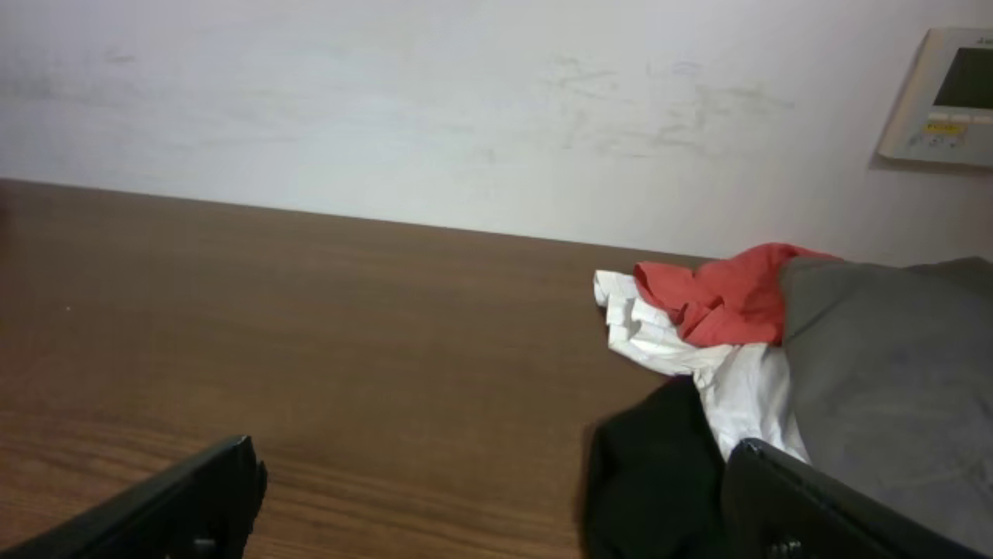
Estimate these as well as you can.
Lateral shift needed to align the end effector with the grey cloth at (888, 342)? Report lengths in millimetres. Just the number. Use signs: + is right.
291

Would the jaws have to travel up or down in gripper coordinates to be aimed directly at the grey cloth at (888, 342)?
down

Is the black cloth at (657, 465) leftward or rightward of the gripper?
right

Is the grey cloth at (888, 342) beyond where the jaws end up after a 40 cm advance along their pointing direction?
No.

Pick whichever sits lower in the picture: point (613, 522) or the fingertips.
Point (613, 522).

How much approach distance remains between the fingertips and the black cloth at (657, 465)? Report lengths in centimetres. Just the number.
14.8

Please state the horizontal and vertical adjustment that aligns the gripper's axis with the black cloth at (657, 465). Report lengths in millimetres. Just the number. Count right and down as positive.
[94, 147]

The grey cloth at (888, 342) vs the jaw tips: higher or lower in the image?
Higher.

